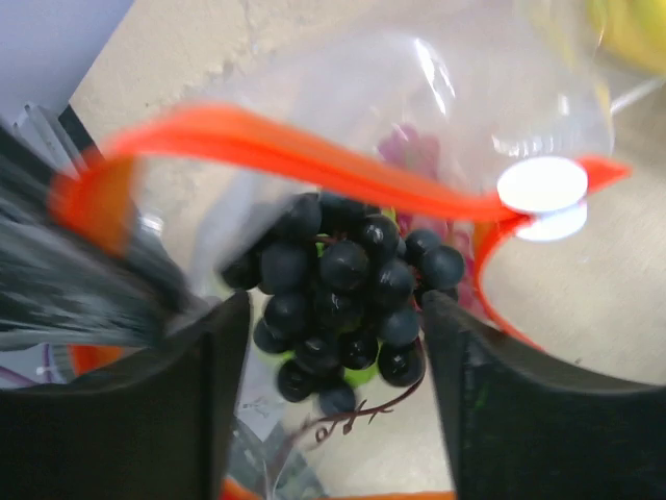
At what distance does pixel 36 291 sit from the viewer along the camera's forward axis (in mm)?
71

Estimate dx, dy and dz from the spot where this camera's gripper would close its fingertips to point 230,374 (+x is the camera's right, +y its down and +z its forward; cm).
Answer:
(-3.1, 1.9, -3.0)

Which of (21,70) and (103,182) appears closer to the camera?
(103,182)

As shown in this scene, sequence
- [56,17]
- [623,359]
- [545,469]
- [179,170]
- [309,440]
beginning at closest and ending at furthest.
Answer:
[545,469], [623,359], [309,440], [179,170], [56,17]

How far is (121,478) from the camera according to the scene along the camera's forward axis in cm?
6.6

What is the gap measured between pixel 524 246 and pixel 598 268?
43 millimetres

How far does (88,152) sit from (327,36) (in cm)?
30.9

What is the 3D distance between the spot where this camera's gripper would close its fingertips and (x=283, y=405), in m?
0.202

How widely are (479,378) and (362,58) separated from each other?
301 mm

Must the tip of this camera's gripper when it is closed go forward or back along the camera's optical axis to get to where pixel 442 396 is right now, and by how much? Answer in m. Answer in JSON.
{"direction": "back", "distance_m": 0.028}

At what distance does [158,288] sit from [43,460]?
0.034 metres

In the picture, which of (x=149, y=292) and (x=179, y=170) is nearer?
(x=149, y=292)

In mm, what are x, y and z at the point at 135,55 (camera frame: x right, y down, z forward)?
(-227, -222, 448)

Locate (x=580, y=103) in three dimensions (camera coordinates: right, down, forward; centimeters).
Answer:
(15.3, -9.7, 25.7)

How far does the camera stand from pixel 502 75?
0.916ft

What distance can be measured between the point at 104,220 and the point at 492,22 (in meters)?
0.306

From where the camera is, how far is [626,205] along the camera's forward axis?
0.240 metres

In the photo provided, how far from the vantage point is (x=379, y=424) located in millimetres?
286

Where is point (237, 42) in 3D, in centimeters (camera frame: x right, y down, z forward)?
(-9.7, -20.3, 38.6)

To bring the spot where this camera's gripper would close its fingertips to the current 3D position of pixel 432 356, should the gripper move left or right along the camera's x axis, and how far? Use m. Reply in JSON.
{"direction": "right", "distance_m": 0.032}

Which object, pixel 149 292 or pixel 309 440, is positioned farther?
pixel 309 440

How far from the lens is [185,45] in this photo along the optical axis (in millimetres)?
416

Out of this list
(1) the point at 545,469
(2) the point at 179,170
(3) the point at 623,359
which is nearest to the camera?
(1) the point at 545,469

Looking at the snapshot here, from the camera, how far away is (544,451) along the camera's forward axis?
0.063 metres

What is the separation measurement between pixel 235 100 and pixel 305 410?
0.280 m

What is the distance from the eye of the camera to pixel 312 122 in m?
0.338

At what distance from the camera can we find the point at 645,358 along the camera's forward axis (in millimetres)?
227
